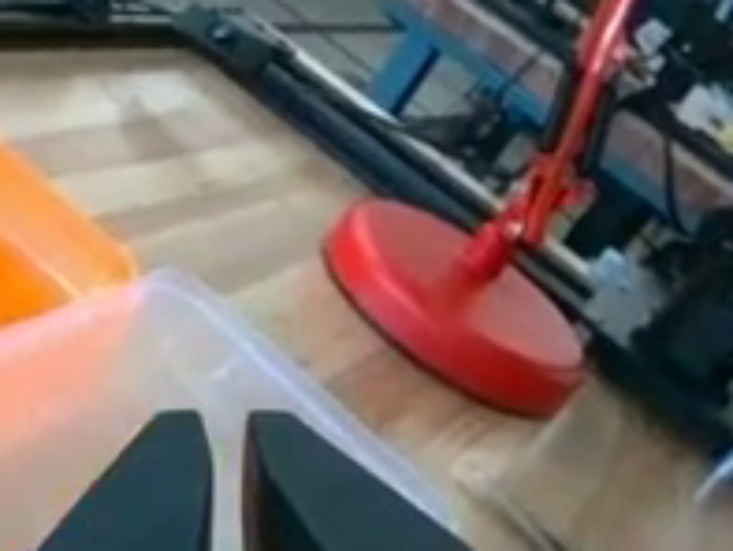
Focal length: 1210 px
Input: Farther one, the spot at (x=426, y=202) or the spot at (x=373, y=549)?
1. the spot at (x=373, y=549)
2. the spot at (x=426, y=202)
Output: 2. the spot at (x=426, y=202)
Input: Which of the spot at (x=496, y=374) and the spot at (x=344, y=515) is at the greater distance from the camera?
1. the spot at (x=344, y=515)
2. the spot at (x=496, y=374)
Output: 2. the spot at (x=496, y=374)
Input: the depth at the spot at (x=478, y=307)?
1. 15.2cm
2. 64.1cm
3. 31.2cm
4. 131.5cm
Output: 2. 64.1cm
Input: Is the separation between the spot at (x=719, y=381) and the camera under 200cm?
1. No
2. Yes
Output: 2. Yes
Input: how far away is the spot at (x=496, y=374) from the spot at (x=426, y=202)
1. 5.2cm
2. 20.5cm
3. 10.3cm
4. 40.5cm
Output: 2. 20.5cm
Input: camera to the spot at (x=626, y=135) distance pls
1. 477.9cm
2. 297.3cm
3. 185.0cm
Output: 3. 185.0cm
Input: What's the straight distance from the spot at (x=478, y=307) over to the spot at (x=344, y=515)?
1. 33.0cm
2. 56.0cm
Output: 2. 56.0cm
